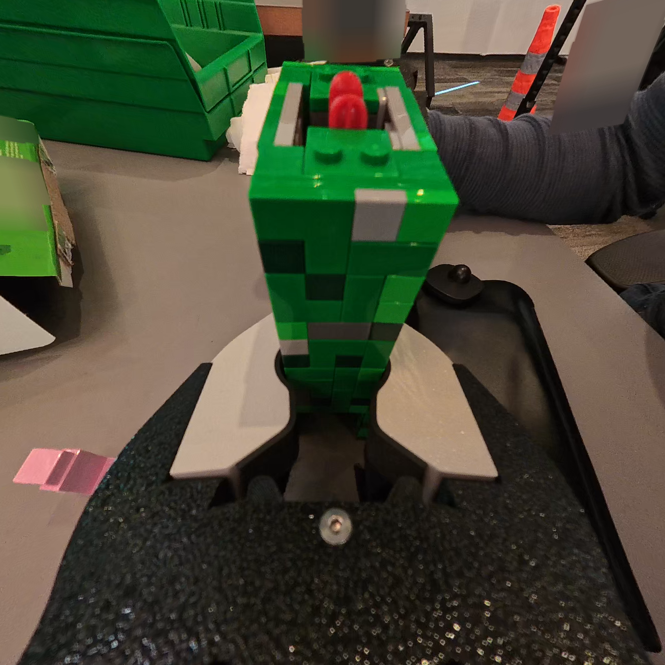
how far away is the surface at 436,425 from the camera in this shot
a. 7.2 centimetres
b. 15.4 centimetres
a

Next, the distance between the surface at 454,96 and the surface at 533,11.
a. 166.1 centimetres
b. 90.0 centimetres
a

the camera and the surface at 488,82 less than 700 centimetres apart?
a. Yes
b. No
a

